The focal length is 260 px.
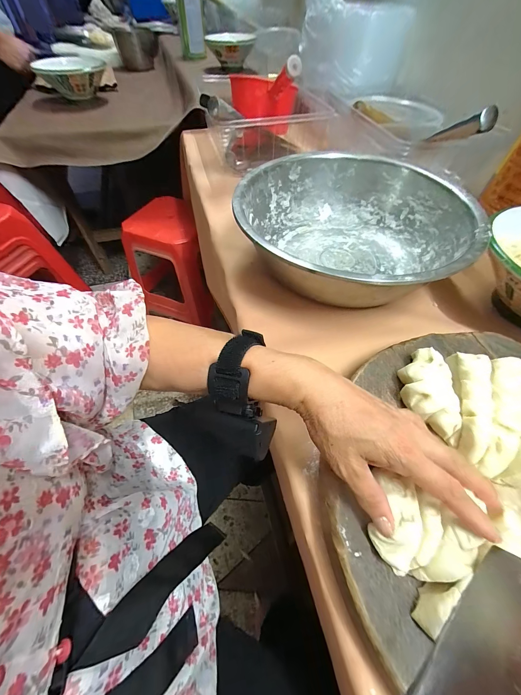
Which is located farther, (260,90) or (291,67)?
(260,90)

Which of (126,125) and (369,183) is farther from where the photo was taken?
(126,125)

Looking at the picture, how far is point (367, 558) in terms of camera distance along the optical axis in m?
0.198

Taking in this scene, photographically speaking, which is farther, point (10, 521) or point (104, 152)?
point (104, 152)

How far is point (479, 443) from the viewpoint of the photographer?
0.220 m

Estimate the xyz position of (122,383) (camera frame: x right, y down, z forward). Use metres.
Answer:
(-0.116, 0.031, 0.223)

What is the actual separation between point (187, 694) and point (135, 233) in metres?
1.072

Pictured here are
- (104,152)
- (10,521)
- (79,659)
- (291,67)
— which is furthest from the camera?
(104,152)

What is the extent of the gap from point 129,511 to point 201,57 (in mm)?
1545

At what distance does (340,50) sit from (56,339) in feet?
3.189

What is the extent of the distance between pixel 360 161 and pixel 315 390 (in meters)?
0.477

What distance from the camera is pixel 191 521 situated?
32.1 centimetres

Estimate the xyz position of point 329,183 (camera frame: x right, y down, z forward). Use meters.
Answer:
(0.132, -0.312, 0.505)

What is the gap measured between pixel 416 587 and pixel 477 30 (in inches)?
35.77

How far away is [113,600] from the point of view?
20.0 centimetres

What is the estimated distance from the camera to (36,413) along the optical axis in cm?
16.1

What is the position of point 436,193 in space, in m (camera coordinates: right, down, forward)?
(0.285, -0.249, 0.427)

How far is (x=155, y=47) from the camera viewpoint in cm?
130.9

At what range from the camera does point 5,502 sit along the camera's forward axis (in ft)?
0.493

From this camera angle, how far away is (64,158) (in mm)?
811

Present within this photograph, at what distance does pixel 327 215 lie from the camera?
1.727 feet

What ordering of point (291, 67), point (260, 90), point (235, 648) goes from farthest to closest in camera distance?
1. point (260, 90)
2. point (291, 67)
3. point (235, 648)

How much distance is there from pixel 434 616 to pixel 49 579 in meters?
0.240
